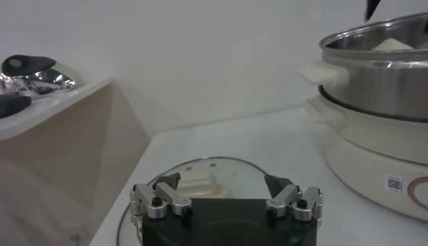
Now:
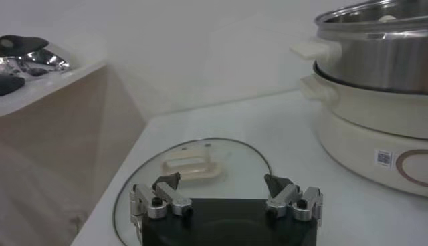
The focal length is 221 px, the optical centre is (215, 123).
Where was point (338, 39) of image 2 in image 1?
[344, 65]
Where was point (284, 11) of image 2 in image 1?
[287, 31]
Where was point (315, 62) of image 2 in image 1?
[321, 85]
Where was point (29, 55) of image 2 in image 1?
[36, 74]
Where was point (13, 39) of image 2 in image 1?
[21, 59]
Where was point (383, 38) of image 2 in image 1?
[388, 67]
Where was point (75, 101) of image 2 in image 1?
[80, 118]
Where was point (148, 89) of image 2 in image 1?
[152, 106]
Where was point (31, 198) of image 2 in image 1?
[32, 215]
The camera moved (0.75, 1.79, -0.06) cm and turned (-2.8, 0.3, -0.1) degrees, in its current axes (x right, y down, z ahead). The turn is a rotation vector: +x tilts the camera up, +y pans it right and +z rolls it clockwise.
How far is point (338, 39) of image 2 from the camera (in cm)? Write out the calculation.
Match in image 1: (344, 65)
Lens distortion: small
Corrected for the turn = (344, 65) rotated by (2.8, -0.3, 0.1) degrees = (344, 54)
Parallax in y = 54 - 39 = 15 px
Pixels from centre = 54 - 123 = -69 px
Depth = (focal length * move down - pixels from centre * move ahead) / parallax = (221 * 1.79 - (-69) * (-0.06)) / 15 = (395.59 - 4.14) / 15 = 391.45 / 15 = 26.1 cm
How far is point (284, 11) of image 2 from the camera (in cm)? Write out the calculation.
Match in image 1: (287, 31)
Lens distortion: small
Corrected for the turn = (287, 31) rotated by (2.8, -0.3, 0.1) degrees = (287, 18)
Parallax in y = 18 - 11 = 7 px, too small to triangulate
Depth by eye: about 55.5 cm
